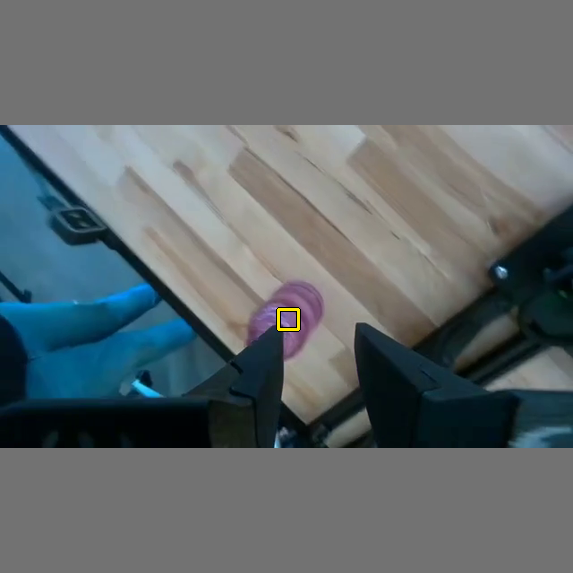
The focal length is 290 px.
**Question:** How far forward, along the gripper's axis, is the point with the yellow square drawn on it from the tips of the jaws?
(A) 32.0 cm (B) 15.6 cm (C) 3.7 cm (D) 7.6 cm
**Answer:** B

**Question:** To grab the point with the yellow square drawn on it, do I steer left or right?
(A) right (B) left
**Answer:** B

